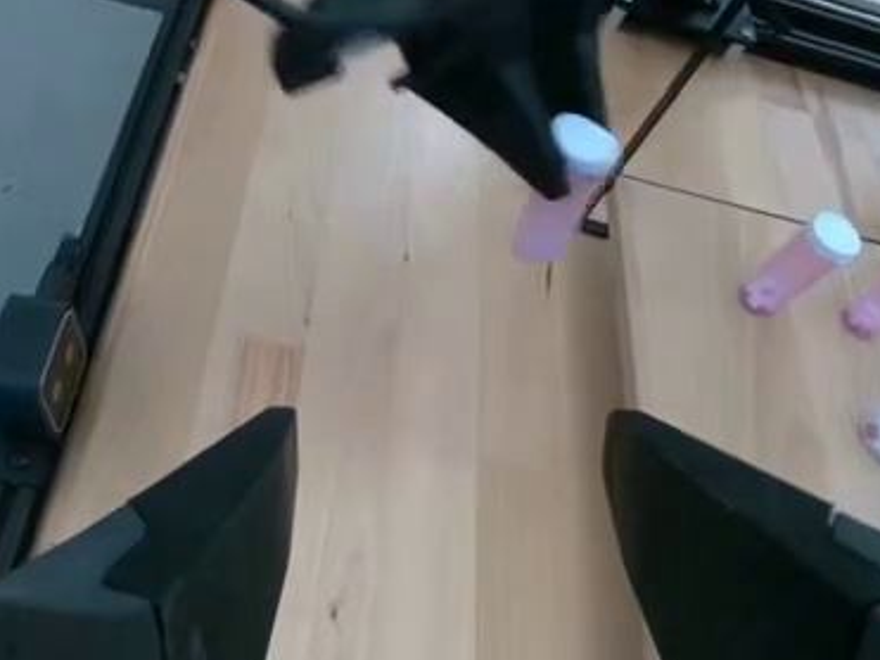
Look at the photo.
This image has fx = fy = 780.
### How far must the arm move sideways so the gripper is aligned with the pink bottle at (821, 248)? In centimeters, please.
Approximately 21.3 cm right.

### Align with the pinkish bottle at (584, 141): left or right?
Right, that's it.

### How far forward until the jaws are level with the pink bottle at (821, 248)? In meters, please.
I'd say 0.276 m.

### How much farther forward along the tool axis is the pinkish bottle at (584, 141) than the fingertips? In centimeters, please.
20.8 cm ahead.

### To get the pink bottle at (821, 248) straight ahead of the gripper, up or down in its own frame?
Go down.

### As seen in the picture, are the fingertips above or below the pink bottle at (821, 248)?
In the picture, the fingertips are below the pink bottle at (821, 248).

